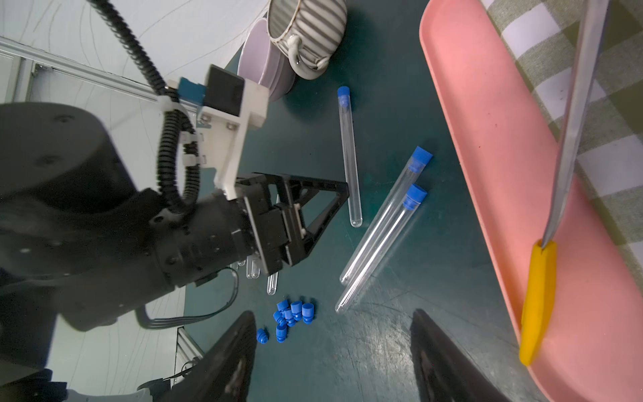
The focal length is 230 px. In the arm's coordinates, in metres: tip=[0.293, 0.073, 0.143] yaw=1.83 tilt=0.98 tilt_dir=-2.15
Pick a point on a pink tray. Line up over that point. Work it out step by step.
Pink tray: pixel (588, 363)
Spot straight below the gripper: (445, 285)
Error right in the picture: about 0.075 m
Error up in the picture: about -0.031 m
Picture right, in the arm's axes = (cos(yaw), sin(yaw)) = (cos(1.83), sin(1.83)) = (-0.256, 0.967)
Picture up, in the arm's axes = (-sin(yaw), cos(yaw)) = (-0.967, -0.256)
Move = error right * picture right + error up * picture up = 0.075 * (-0.256, 0.967) + (-0.031) * (-0.967, -0.256) = (0.011, 0.080) m
Target = tip + move = (0.293, 0.073) + (0.011, 0.080) = (0.304, 0.153) m
Length of the move = sqrt(0.011^2 + 0.080^2) = 0.081 m
Lined up already (within 0.02 m)? 0.081 >= 0.02, so no
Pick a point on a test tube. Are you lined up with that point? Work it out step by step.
Test tube: pixel (420, 156)
Spot straight below the gripper: (445, 285)
Error right in the picture: about -0.008 m
Error up in the picture: about 0.106 m
Picture right, in the arm's axes = (cos(yaw), sin(yaw)) = (cos(1.83), sin(1.83)) = (-0.256, 0.967)
Picture up, in the arm's axes = (-sin(yaw), cos(yaw)) = (-0.967, -0.256)
Move = error right * picture right + error up * picture up = -0.008 * (-0.256, 0.967) + 0.106 * (-0.967, -0.256) = (-0.100, -0.035) m
Target = tip + move = (0.293, 0.073) + (-0.100, -0.035) = (0.193, 0.038) m
Length of the move = sqrt((-0.100)^2 + (-0.035)^2) = 0.106 m
Lined up (within 0.02 m)? 0.106 >= 0.02, so no
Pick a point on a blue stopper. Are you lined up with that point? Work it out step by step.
Blue stopper: pixel (306, 309)
Spot straight below the gripper: (445, 285)
Error right in the picture: about -0.170 m
Error up in the picture: about -0.046 m
Picture right, in the arm's axes = (cos(yaw), sin(yaw)) = (cos(1.83), sin(1.83)) = (-0.256, 0.967)
Picture up, in the arm's axes = (-sin(yaw), cos(yaw)) = (-0.967, -0.256)
Move = error right * picture right + error up * picture up = -0.170 * (-0.256, 0.967) + (-0.046) * (-0.967, -0.256) = (0.088, -0.153) m
Target = tip + move = (0.293, 0.073) + (0.088, -0.153) = (0.381, -0.080) m
Length of the move = sqrt(0.088^2 + (-0.153)^2) = 0.177 m
Lined up (within 0.02 m)? 0.177 >= 0.02, so no
